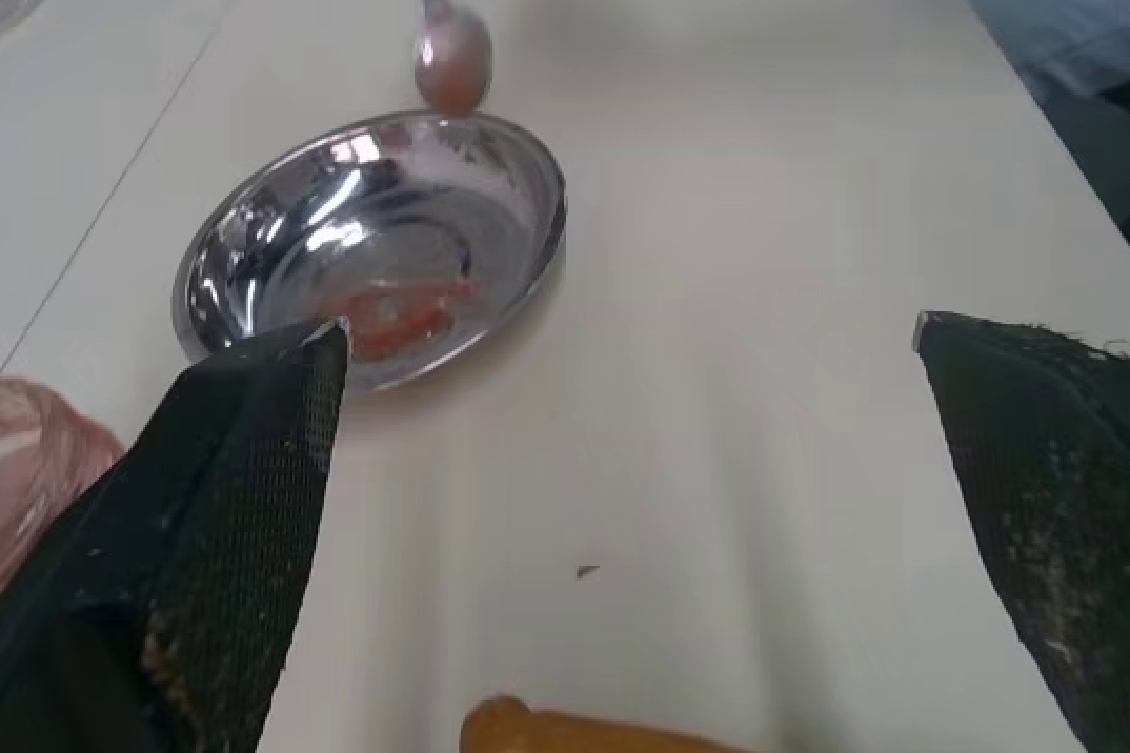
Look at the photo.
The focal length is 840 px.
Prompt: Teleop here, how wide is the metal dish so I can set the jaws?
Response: 14.0 cm

